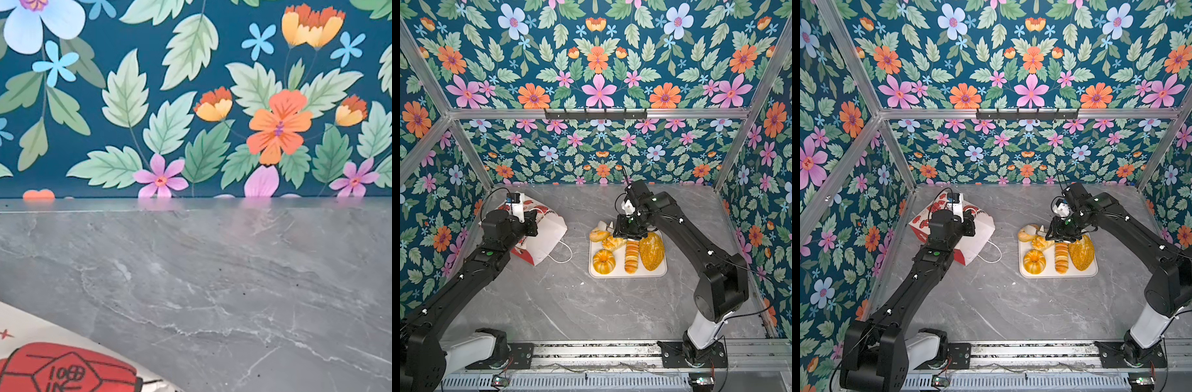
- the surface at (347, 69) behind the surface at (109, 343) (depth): 13.5 cm.
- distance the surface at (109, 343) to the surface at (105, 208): 15.6 cm.
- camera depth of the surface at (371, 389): 38.7 cm.
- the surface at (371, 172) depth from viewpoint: 60.1 cm.
